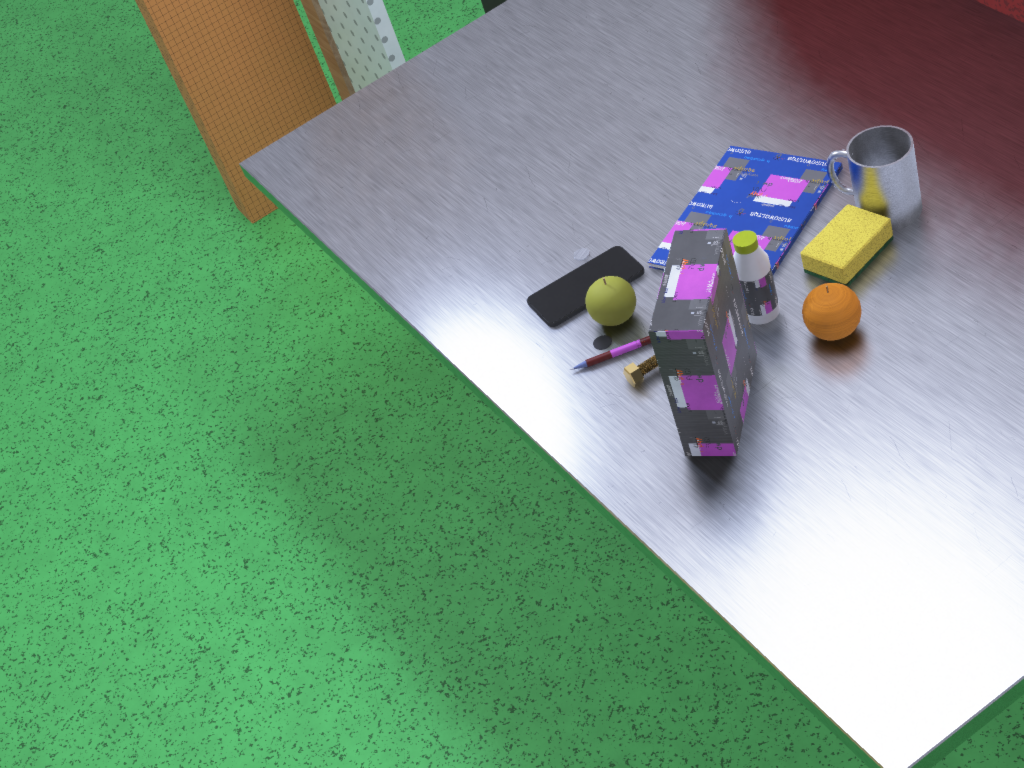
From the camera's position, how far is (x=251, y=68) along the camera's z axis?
368.9 centimetres

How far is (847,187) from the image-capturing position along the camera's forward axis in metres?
2.293

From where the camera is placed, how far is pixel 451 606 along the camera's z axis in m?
2.956

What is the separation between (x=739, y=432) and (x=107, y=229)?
233.9 cm

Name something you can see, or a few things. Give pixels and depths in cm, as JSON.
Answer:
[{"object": "mug", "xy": [882, 174], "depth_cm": 219.2}, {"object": "sponge", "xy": [847, 245], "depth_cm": 220.7}]

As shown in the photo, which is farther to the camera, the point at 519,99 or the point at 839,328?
the point at 519,99

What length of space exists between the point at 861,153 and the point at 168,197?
2194 millimetres

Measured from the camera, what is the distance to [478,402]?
3289 mm

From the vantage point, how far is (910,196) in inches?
87.74

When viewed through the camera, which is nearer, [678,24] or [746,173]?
[746,173]

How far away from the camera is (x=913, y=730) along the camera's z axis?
5.704 feet

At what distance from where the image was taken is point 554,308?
231.6 centimetres

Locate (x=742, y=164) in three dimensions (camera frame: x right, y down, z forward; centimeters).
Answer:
(32.1, -30.5, 241.9)

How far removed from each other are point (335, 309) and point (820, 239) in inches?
61.73

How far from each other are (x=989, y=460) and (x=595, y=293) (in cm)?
55.5

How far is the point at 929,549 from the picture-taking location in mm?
1888

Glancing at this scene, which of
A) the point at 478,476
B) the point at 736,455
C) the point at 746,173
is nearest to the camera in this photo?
the point at 736,455

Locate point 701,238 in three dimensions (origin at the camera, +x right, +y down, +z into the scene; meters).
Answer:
(0.220, -0.169, 2.022)
